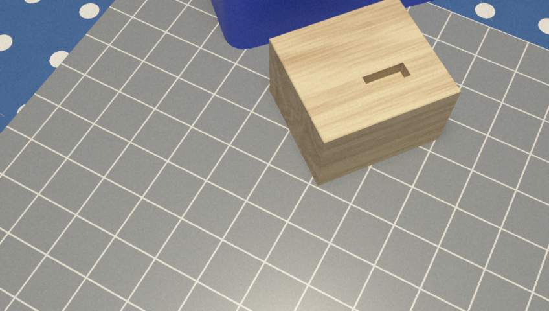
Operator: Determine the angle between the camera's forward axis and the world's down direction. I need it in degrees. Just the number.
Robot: 28
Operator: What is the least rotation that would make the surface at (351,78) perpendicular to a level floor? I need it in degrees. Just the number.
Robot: 90
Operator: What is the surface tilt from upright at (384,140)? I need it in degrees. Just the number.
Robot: 0
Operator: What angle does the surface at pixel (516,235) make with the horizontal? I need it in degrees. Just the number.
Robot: 0
